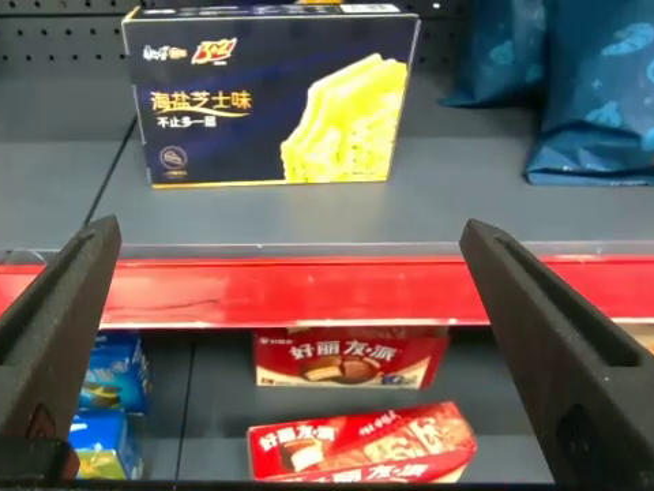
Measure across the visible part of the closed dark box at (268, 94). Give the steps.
Actual span ≈ 18.1 cm
Edges: (134, 98), (407, 91)
Apparent span = √((407 - 134)² + (98 - 91)²) = 273 px
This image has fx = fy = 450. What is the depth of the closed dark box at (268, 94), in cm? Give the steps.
Distance = focal length × actual span / apparent span = 450 × 18.1 / 273 = 29.8 cm
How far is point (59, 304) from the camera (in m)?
0.089
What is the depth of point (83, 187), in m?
0.337
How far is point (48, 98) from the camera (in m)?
0.444
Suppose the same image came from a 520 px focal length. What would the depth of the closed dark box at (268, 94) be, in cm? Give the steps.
Distance = focal length × actual span / apparent span = 520 × 18.1 / 273 = 34.5 cm
